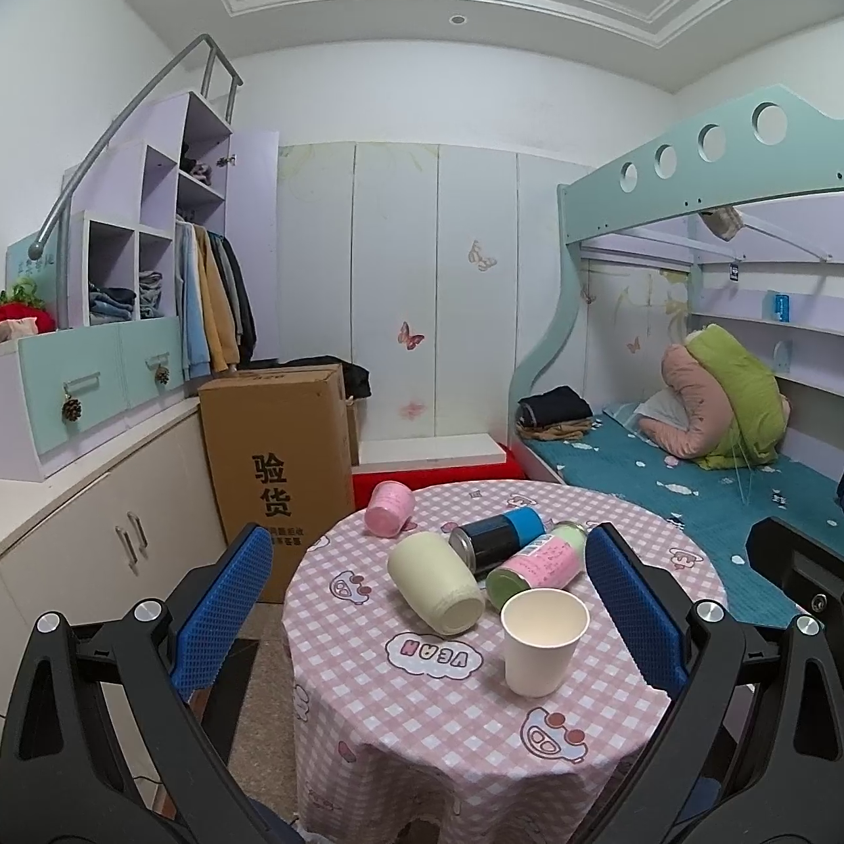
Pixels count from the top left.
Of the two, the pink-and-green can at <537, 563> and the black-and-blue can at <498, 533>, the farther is the black-and-blue can.
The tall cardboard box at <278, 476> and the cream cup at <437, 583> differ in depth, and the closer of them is the cream cup.
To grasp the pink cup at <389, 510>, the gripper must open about 2.5 in.
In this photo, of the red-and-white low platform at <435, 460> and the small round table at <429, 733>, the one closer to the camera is the small round table.
